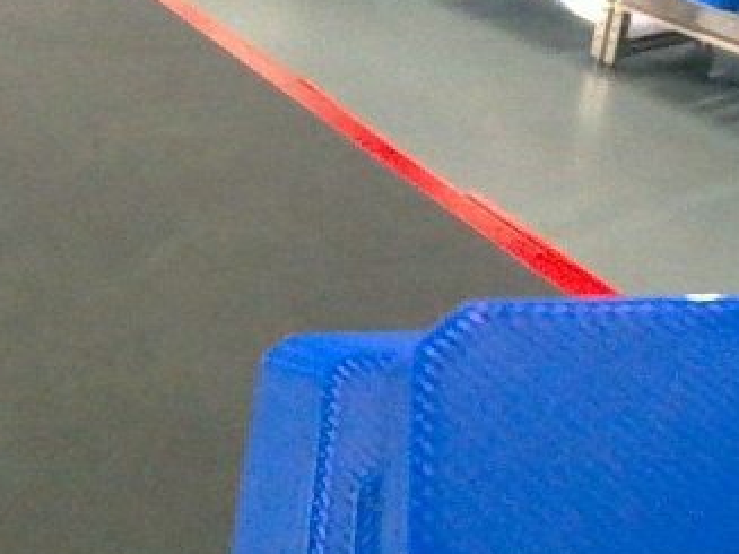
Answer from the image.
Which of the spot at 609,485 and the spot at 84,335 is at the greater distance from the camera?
The spot at 84,335.
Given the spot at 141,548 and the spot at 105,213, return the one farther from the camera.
The spot at 105,213.
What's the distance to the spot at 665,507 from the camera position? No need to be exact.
63 mm.
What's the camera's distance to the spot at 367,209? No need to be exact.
691 mm.
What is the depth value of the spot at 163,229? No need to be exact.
653 mm.
